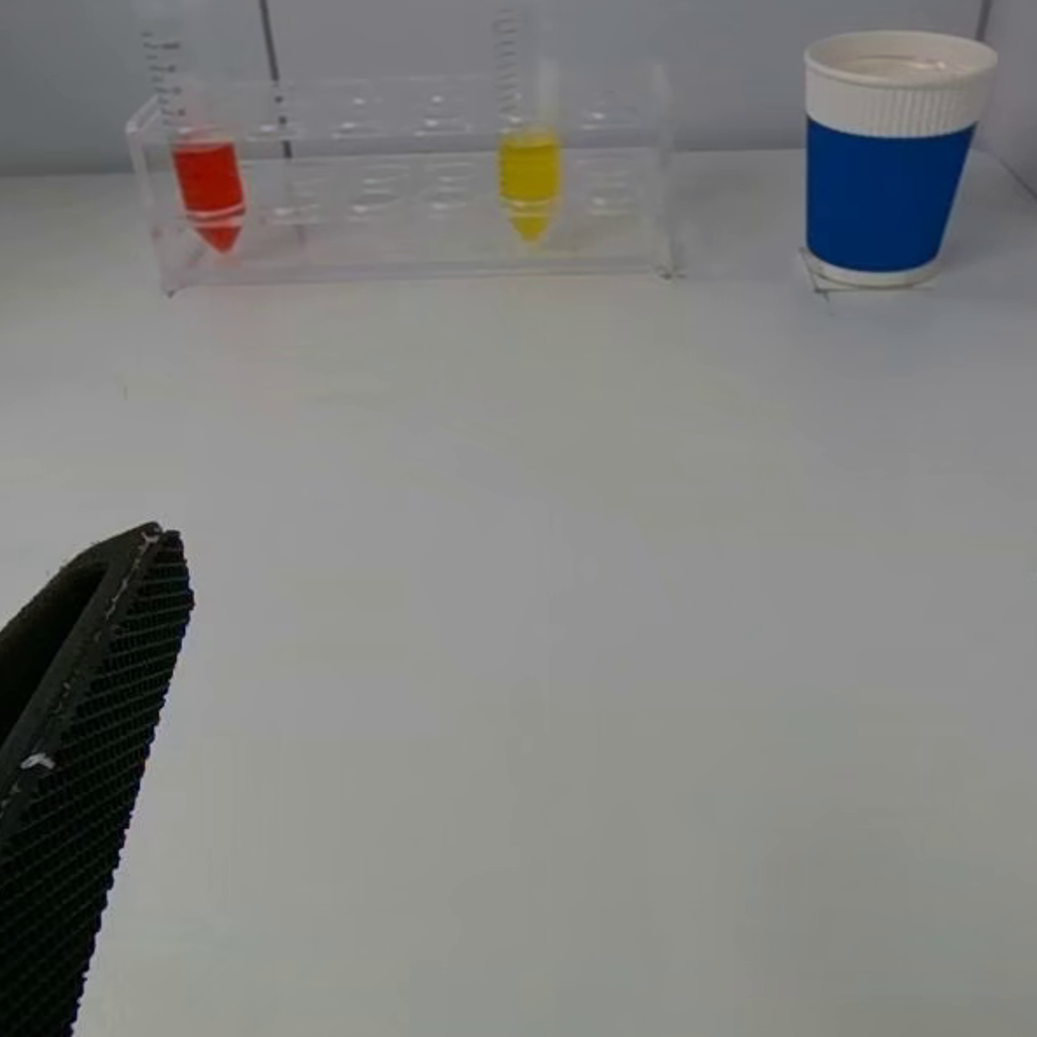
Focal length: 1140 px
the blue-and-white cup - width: 63 mm
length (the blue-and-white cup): 108 mm
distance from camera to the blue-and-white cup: 443 mm
